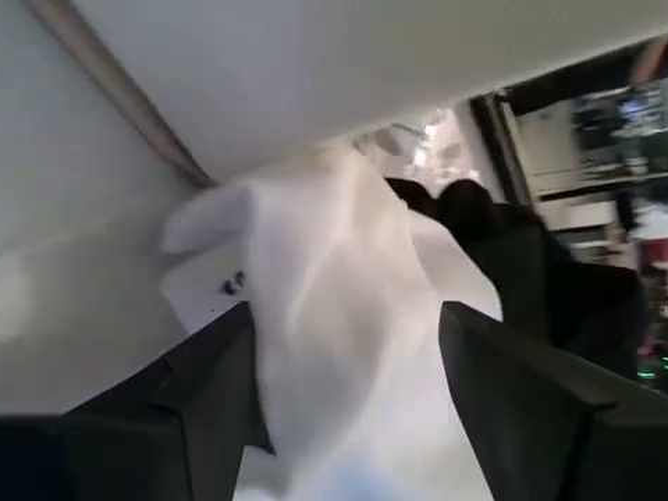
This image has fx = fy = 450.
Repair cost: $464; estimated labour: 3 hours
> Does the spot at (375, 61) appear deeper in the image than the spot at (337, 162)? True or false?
false
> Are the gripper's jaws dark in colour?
Yes, they are.
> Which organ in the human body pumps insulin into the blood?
The pancreas releases insulin into the blood.
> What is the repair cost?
$464
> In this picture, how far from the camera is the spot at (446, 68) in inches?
approximately 4.0 in
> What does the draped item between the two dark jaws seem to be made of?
It seems to be made of soft fabric.
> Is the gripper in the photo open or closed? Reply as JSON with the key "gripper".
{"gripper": "open"}
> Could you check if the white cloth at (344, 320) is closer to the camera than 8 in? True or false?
true
